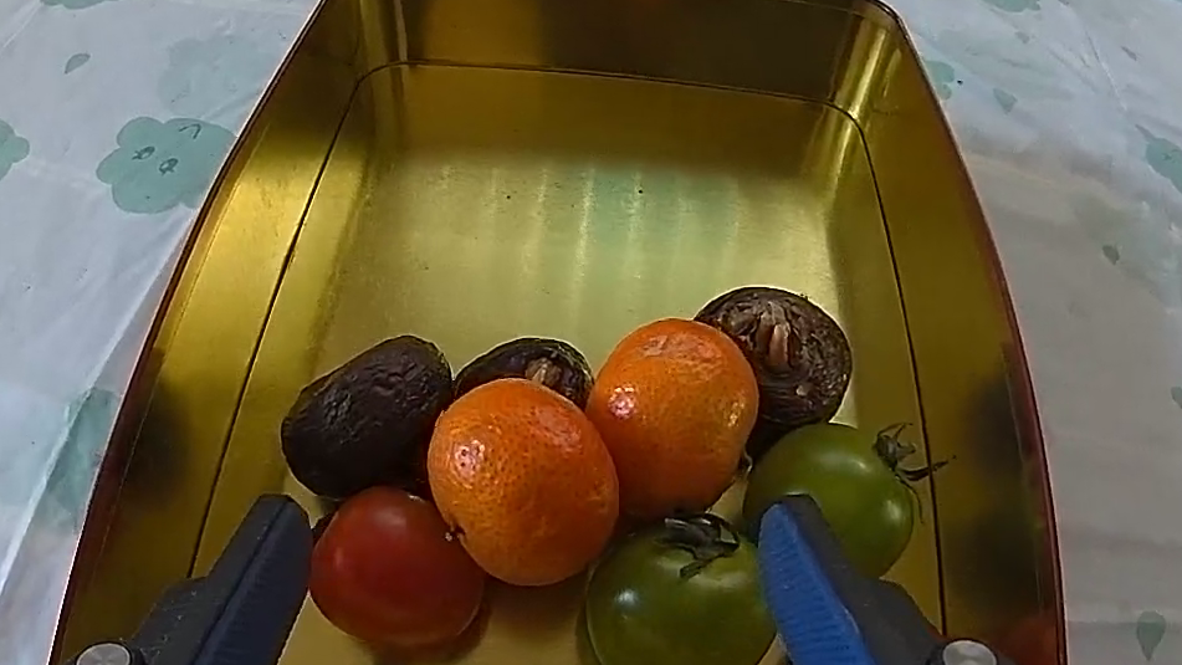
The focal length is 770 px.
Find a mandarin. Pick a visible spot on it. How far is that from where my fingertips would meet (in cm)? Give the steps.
Where the fingertips would meet: pixel (534, 506), depth ≈ 13.1 cm
Mandarin: pixel (522, 474), depth ≈ 13.1 cm
Ahead = object depth - fingertip depth = 13.1 - 13.1 = 0.0 cm
Right of the fingertips ≈ -0.2 cm
Down from the fingertips ≈ -0.6 cm
Total distance = √(ahead² + right² + down²) = √(0.0² + (-0.2)² + (-0.6)²) = 0.6 cm
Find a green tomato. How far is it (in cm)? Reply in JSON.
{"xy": [833, 463], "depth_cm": 14.4}
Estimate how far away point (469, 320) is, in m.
0.20
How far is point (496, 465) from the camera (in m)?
0.13
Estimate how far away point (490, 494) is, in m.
0.13
